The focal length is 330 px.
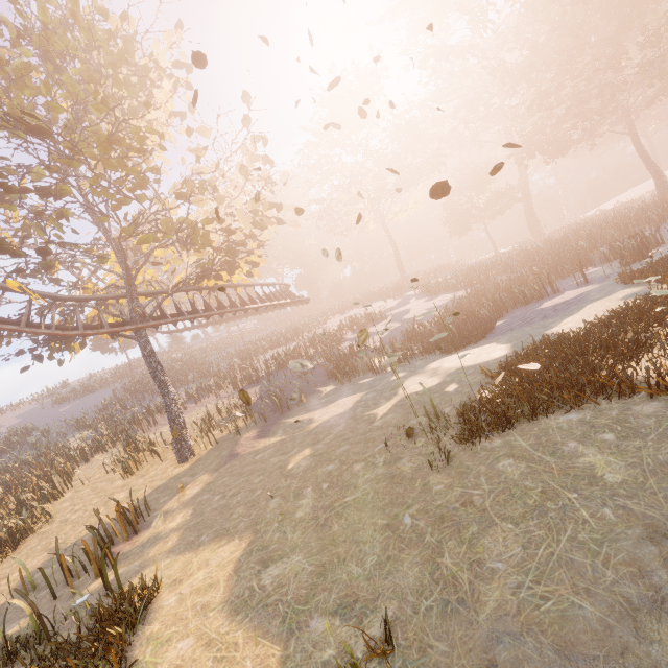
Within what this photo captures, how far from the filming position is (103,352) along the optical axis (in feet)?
170

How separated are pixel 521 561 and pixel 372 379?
12875mm

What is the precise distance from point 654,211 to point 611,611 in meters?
32.4

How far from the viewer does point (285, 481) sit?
833cm

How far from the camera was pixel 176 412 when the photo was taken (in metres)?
15.3

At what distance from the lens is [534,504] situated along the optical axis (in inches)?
162

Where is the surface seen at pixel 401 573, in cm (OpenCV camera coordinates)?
(83, 294, 410)

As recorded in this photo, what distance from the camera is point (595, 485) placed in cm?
396

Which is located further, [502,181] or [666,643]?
[502,181]

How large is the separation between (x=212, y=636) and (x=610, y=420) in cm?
625

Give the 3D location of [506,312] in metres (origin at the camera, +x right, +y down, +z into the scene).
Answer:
(9.12, -1.13, 17.64)

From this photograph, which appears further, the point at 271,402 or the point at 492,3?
the point at 492,3

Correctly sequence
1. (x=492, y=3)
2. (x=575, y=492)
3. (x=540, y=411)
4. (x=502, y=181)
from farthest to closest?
(x=502, y=181) > (x=492, y=3) > (x=540, y=411) > (x=575, y=492)

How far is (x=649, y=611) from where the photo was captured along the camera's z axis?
8.86ft

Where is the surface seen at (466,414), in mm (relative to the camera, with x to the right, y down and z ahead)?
(2664, 1632, 6738)

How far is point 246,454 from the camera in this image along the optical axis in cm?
1288

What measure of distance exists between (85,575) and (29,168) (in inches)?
657

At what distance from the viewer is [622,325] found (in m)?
7.56

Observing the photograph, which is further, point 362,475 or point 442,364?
point 442,364

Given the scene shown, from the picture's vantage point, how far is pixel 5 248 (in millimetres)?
10852

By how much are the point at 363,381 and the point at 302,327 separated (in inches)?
986

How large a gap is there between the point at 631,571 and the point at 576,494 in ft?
3.36

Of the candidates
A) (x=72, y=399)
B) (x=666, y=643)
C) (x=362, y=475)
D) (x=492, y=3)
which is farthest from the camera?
(x=72, y=399)
